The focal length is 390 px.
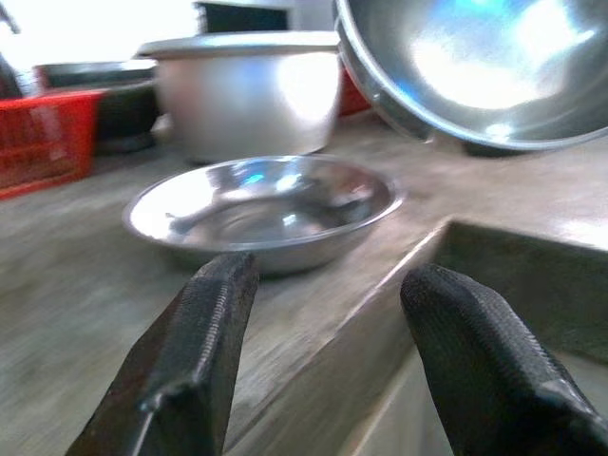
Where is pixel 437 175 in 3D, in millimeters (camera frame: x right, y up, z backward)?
(120, 48, -357)

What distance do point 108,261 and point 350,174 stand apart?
0.17m

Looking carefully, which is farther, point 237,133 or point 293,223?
point 237,133

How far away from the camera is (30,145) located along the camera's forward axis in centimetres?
35.6

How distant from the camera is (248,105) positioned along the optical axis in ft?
1.23

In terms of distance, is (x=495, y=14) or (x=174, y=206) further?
(x=174, y=206)

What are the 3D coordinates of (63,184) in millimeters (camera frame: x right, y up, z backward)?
(-248, 42, -388)

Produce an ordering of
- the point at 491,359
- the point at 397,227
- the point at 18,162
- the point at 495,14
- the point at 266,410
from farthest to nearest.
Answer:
1. the point at 18,162
2. the point at 397,227
3. the point at 495,14
4. the point at 266,410
5. the point at 491,359

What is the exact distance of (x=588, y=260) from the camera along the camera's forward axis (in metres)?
0.22

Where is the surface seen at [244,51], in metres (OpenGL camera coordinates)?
(-0.056, 0.156, -0.343)

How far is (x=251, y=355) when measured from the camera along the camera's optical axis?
0.15 m

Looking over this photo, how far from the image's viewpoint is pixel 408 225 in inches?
10.10

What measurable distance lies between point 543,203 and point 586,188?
0.06 m

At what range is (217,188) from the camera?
0.29m

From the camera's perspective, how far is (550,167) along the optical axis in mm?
366

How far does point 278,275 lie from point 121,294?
0.267 feet

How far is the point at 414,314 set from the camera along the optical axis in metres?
0.10

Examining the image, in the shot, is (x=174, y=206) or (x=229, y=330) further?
(x=174, y=206)

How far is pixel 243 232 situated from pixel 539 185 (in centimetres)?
24.8

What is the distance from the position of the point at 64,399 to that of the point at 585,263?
264 mm

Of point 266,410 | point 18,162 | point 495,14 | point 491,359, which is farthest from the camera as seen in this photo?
point 18,162

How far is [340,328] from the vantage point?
16.9 cm

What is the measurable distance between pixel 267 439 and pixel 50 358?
0.09 meters
